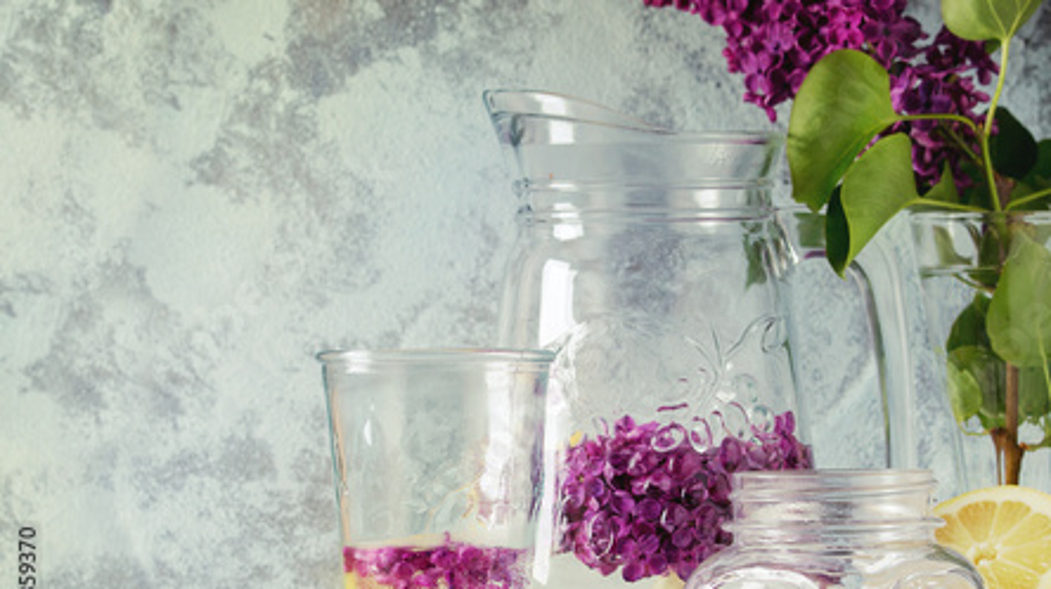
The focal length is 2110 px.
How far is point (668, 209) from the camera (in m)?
0.732
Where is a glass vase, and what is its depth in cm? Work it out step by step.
Position in the image: (1007, 334)
Edges: (1000, 214), (1011, 483)
Span in the image = sqrt((1011 - 1000)^2 + (483 - 214)^2) = 269 px
Actual span ≈ 9.8 cm
Depth = focal length * actual span / span in the image = 2110 * 9.8 / 269 = 76.9 cm
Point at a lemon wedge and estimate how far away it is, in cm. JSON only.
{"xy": [1033, 583], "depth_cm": 72.3}
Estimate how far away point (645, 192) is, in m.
0.731
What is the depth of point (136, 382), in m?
0.850
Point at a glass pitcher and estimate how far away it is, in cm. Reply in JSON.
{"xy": [652, 365], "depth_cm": 71.9}
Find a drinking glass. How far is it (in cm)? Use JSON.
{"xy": [436, 526], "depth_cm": 68.5}
